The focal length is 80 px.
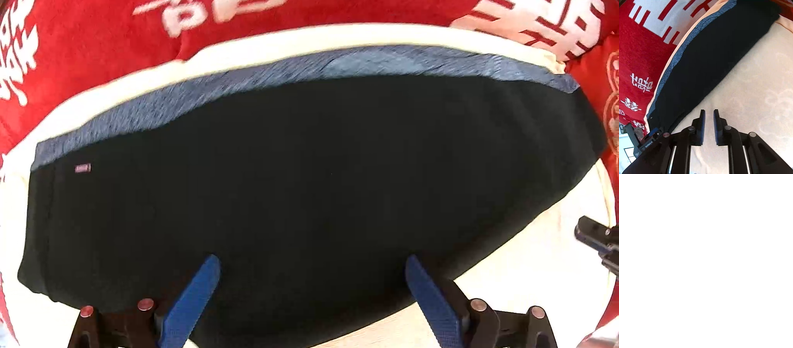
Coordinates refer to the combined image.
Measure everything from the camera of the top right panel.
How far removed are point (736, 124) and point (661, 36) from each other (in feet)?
1.05

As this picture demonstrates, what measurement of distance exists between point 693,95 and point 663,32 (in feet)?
0.75

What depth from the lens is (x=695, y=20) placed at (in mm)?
210

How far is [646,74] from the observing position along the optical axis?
12.31 inches

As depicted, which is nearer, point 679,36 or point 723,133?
point 723,133

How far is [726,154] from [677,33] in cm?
36.9

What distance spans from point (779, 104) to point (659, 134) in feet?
1.01

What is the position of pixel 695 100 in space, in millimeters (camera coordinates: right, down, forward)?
(-24, 31, 188)

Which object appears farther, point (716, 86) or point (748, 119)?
point (716, 86)

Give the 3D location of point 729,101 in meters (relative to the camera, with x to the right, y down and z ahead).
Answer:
(0.040, 0.026, 0.140)

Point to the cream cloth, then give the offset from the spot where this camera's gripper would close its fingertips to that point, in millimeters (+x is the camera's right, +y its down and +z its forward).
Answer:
(764, 93), offset (84, -33, -24)

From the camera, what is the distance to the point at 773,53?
0.09 metres

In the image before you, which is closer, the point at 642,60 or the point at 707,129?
the point at 707,129

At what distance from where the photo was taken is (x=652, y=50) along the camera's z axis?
0.771ft

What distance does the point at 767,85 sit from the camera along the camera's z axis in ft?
0.33

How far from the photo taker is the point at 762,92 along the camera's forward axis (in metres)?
0.11

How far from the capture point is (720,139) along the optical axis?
0.07m

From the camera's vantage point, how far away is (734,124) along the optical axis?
12.8 centimetres
